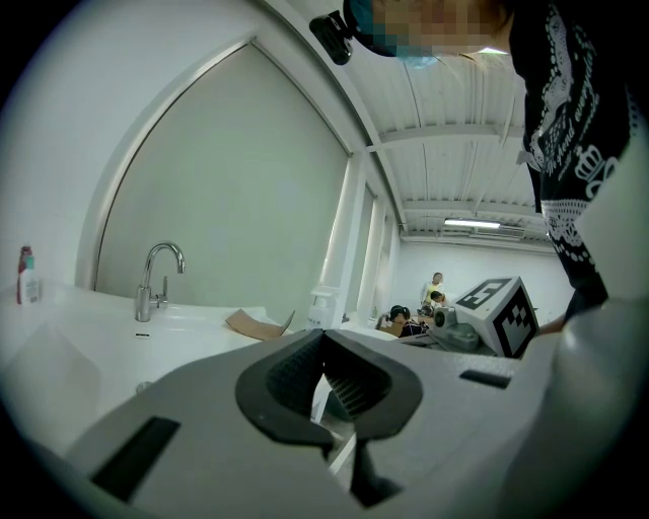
The estimated depth of the surface at (409,157) from the camera is 1.87 m.
The range from the camera to the surface at (255,152) is 0.77 m.
The z-distance from the camera to the surface at (405,355) is 0.06 m.
Comparing how far the surface at (422,132) and the surface at (305,153) are from the camera, the nearer is the surface at (305,153).
The surface at (410,219) is at a depth of 3.49 m.
